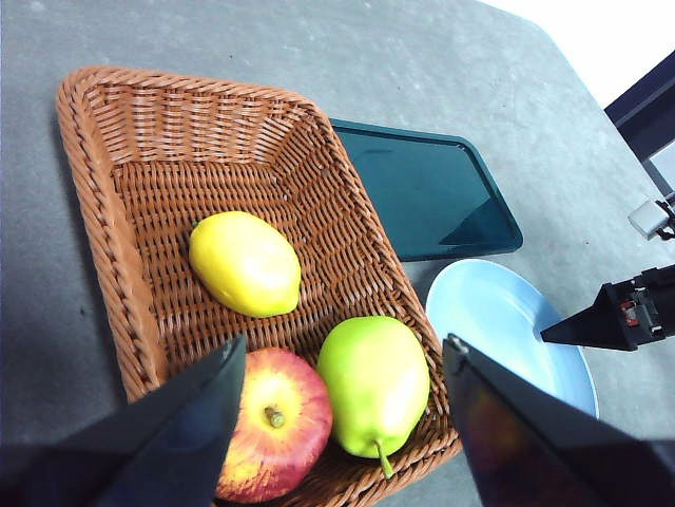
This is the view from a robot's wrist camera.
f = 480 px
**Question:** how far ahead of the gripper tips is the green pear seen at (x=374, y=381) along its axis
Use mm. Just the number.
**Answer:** 116

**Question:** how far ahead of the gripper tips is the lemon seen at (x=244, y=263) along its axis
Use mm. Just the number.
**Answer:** 160

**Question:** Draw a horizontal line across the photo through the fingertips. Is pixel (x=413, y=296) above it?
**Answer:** yes

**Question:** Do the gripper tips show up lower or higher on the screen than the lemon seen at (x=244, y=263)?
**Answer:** lower

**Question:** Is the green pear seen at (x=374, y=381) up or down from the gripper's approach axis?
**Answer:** down

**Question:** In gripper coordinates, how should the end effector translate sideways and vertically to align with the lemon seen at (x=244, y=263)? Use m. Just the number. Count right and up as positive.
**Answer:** -0.061, -0.034

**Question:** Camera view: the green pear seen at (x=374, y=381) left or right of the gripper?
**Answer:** right

